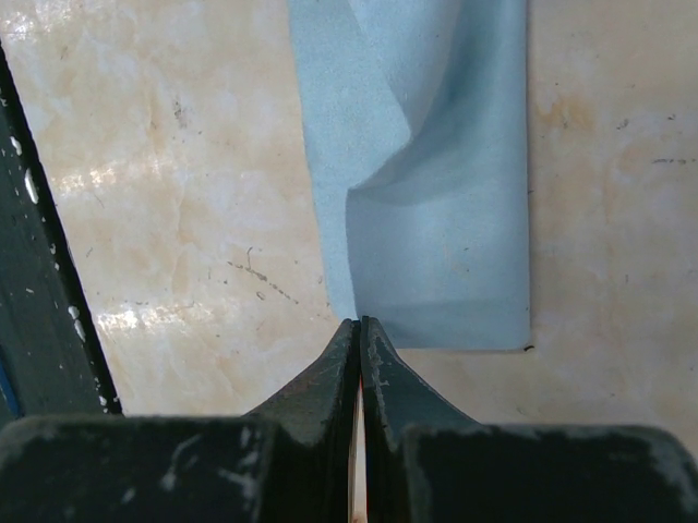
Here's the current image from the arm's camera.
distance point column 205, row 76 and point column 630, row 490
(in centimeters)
~17.6cm
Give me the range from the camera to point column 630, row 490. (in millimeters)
~29mm
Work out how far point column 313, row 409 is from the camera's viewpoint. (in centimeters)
~8.0cm
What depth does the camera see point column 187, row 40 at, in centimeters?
~16.8cm
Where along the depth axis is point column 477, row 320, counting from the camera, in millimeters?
~147mm
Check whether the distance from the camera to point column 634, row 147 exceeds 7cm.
yes
